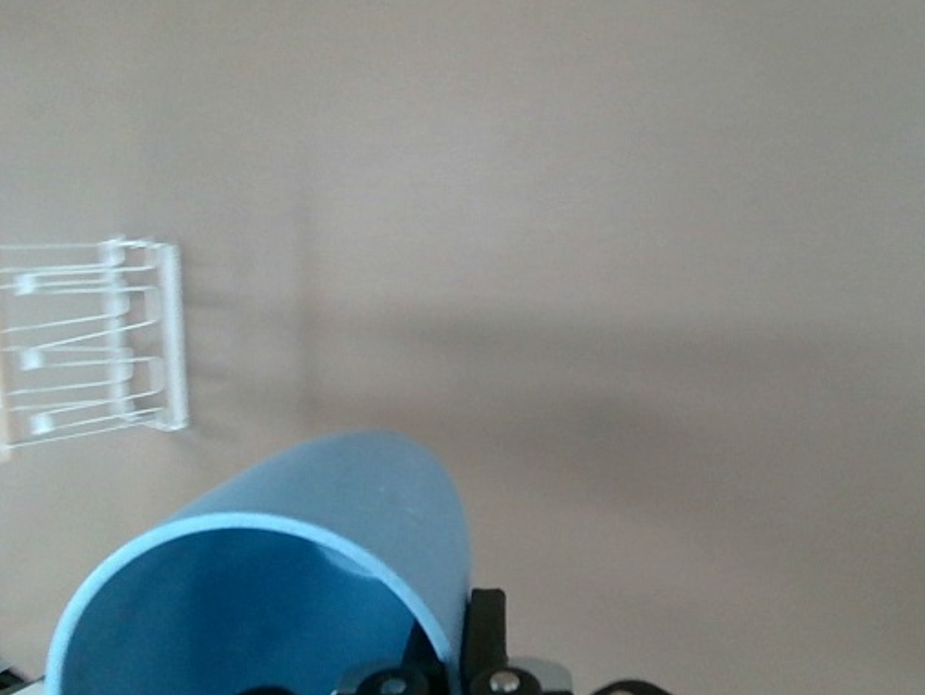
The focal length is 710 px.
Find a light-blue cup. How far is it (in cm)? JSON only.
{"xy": [297, 577], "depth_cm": 21.8}
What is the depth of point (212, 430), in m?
0.864
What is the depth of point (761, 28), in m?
0.473
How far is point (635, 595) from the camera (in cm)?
59.0
